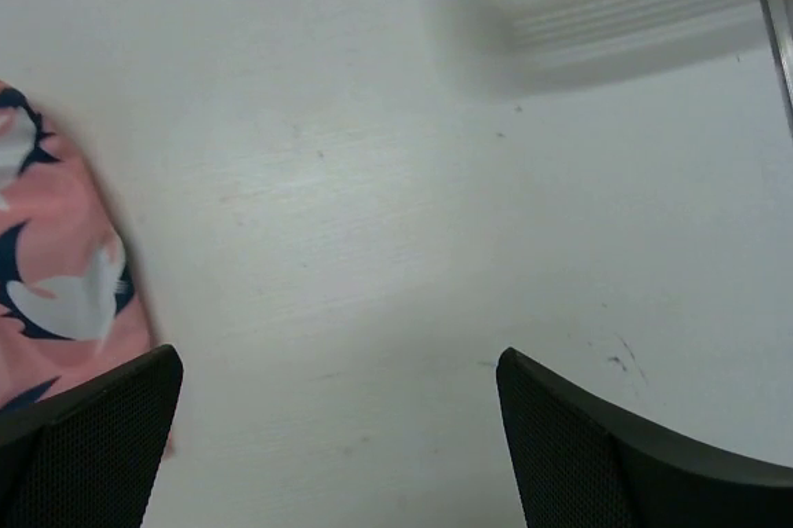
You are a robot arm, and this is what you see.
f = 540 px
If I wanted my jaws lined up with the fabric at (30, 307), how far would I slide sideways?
0.220 metres left

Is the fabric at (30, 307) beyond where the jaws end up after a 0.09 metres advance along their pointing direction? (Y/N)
Y

